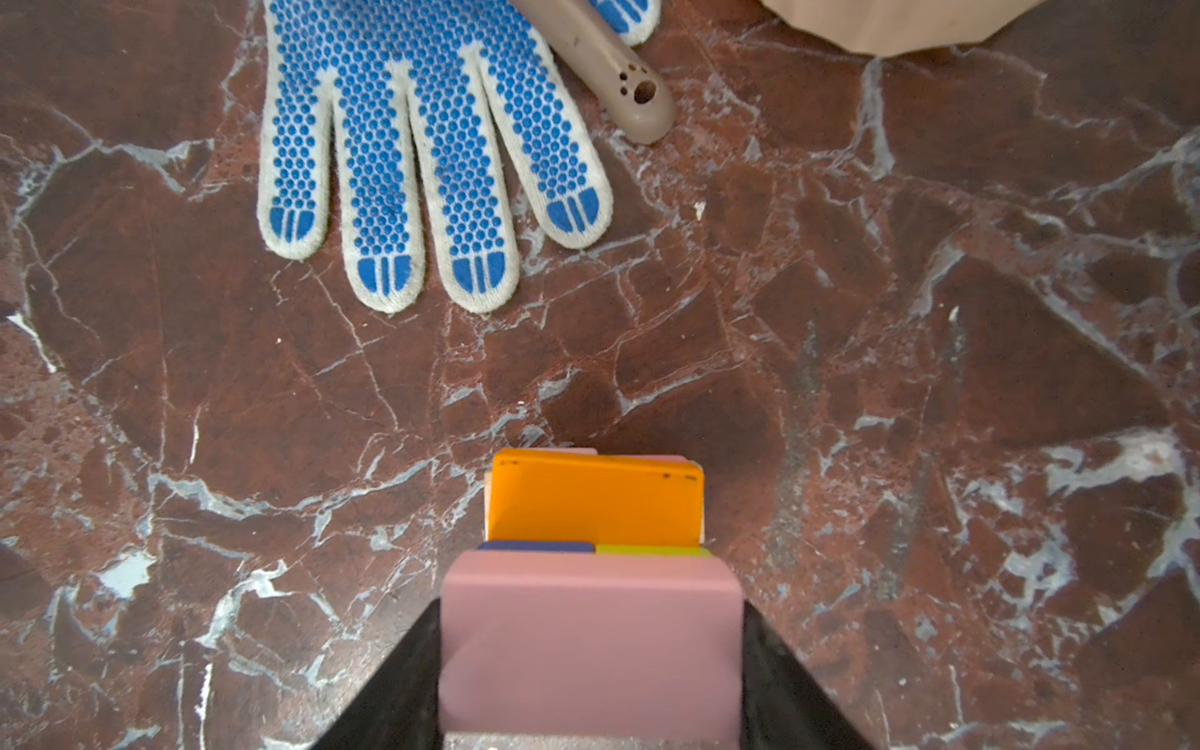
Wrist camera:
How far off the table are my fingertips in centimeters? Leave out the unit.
6.5
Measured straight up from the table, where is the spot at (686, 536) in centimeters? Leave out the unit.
4.4
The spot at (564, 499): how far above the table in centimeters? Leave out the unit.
4.4
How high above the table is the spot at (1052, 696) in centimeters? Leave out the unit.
0.0
